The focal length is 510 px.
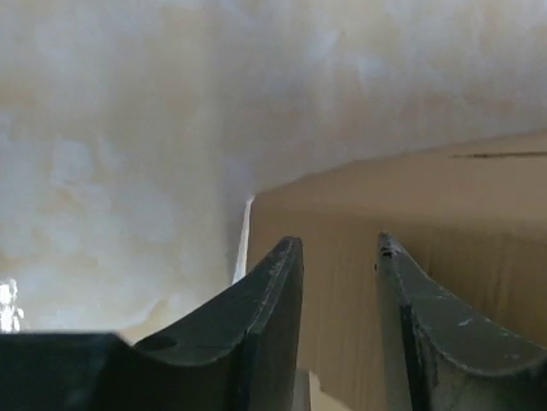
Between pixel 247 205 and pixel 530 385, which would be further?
pixel 247 205

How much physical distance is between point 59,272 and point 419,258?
0.13 m

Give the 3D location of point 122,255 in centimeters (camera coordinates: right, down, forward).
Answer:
(-5.8, 1.9, 20.6)

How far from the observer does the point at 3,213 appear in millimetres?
182

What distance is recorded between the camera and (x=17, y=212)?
18.5 cm

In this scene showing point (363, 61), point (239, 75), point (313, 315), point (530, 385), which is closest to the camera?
point (530, 385)

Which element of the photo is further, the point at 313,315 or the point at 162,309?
the point at 162,309

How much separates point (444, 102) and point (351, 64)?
73mm

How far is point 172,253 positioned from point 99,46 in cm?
8.4

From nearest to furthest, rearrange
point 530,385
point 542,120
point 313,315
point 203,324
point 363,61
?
point 530,385 → point 203,324 → point 313,315 → point 363,61 → point 542,120

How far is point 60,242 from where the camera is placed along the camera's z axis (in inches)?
7.62

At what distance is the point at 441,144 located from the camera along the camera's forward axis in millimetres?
291

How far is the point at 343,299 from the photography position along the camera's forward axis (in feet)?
0.56

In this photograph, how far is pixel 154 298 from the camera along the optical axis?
0.22m

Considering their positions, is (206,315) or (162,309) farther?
(162,309)

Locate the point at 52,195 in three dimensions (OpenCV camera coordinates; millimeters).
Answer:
(-77, -4, 189)

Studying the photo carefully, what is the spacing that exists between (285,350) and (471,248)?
0.06 meters

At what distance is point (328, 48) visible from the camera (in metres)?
0.24

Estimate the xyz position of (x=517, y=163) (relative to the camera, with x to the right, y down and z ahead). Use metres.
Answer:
(0.096, -0.016, 0.190)

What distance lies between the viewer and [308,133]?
0.789 feet

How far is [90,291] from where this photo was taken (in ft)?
0.66

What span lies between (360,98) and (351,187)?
7.2 cm

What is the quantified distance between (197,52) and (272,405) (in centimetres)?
15.3
